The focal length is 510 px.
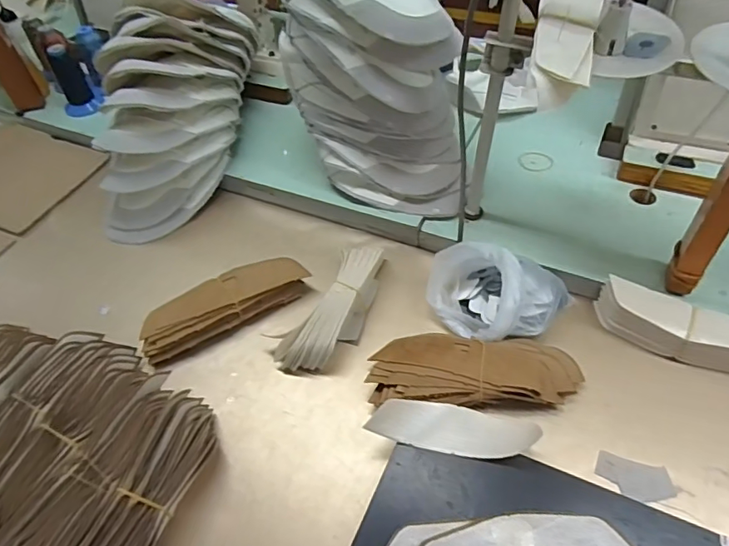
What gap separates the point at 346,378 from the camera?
58.4 cm

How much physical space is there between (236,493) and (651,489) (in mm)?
396

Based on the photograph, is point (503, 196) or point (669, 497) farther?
point (503, 196)

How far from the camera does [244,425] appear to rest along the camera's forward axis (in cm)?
55.5

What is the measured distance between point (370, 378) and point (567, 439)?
0.684ft

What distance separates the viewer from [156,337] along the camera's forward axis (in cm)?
60.1

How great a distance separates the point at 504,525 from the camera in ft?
1.471

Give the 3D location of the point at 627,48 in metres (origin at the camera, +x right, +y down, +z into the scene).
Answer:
(0.244, -0.209, 0.478)

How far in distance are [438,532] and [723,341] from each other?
353 millimetres

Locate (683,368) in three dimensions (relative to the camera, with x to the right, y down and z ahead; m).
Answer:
(0.346, 0.103, 0.558)

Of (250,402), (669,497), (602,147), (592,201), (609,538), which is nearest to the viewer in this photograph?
(609,538)

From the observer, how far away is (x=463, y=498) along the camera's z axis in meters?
0.469

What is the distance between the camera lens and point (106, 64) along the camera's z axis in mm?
701

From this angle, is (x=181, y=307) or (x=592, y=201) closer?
(x=181, y=307)

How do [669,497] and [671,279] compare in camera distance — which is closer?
[669,497]

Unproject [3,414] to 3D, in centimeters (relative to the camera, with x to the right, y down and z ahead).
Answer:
(-36.5, 14.3, 51.9)

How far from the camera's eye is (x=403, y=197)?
0.699 meters

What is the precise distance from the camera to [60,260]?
2.478ft

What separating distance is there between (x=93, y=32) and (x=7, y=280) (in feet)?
1.606

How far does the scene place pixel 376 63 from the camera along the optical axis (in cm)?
60.5

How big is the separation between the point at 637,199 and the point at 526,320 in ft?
0.927

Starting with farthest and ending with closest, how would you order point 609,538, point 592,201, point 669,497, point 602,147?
point 602,147 → point 592,201 → point 669,497 → point 609,538

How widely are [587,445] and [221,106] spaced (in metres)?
0.664
